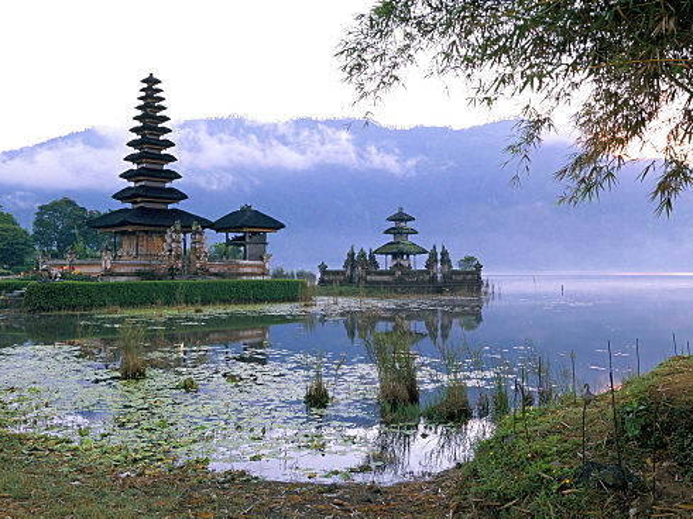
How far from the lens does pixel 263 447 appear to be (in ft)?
18.0

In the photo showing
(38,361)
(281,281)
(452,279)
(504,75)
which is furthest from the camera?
(452,279)

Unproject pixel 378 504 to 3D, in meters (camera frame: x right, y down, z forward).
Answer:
(0.21, 1.51, 3.98)

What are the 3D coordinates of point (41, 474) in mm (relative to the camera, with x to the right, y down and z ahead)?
(-2015, 1438, 4520)

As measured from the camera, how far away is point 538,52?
4.43 metres

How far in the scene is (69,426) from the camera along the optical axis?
6196 mm

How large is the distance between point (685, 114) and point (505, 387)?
3840 millimetres

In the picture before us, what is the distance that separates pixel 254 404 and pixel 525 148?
395 centimetres

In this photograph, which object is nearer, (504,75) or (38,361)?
(504,75)

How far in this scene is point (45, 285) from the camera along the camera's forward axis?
2160 centimetres

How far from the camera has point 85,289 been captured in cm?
2204

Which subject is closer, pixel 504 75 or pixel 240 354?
pixel 504 75

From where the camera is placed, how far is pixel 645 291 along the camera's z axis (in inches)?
1631

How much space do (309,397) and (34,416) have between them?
106 inches

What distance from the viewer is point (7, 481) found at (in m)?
4.22

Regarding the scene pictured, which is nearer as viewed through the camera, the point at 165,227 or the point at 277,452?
the point at 277,452

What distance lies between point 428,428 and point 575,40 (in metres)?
3.73

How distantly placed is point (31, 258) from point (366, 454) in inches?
1991

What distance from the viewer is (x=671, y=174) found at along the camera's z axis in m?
5.31

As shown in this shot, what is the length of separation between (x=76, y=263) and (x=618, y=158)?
1125 inches

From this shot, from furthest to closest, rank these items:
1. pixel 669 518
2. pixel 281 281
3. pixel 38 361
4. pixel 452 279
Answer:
pixel 452 279 > pixel 281 281 > pixel 38 361 > pixel 669 518

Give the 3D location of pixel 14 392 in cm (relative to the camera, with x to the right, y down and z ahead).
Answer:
(-384, 156, 794)

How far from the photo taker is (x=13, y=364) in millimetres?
10263
